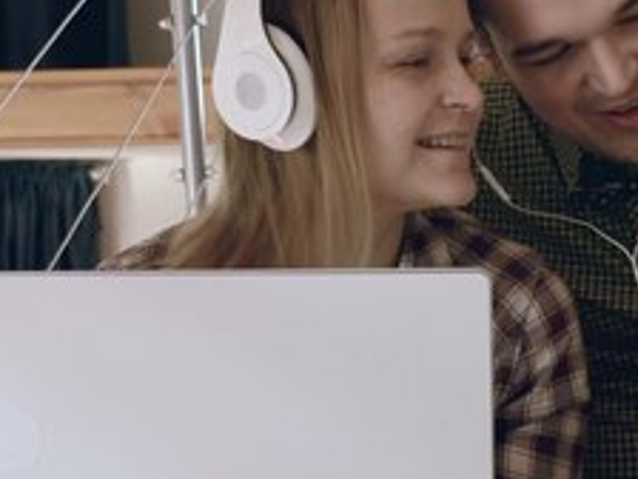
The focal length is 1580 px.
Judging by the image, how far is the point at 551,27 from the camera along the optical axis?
3.67 ft

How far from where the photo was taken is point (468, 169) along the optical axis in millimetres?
1059

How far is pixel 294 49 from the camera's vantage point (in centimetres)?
105

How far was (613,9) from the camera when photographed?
3.64 ft

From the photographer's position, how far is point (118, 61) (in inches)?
138

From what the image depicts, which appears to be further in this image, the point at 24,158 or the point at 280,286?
the point at 24,158

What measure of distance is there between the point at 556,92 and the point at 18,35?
2507mm

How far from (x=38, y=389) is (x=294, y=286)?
5.7 inches

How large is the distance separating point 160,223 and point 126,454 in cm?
295

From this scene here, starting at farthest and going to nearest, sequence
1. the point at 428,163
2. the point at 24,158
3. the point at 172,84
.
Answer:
1. the point at 24,158
2. the point at 172,84
3. the point at 428,163

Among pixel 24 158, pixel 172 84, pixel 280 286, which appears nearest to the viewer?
pixel 280 286

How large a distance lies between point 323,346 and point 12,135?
218 cm

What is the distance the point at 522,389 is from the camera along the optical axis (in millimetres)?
1044

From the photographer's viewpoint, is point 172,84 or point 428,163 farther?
point 172,84

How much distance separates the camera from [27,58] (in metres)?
3.52

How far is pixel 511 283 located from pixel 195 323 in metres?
0.34

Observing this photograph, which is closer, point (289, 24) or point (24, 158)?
point (289, 24)

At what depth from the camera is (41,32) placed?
3468 mm

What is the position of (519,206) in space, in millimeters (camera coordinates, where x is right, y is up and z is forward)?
(153, 25, 1197)

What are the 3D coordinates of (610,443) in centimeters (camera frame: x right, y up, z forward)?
(21, -15, 113)

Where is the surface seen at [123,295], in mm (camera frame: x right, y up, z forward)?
(-97, -28, 792)

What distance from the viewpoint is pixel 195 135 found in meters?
1.51

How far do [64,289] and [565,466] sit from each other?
392mm
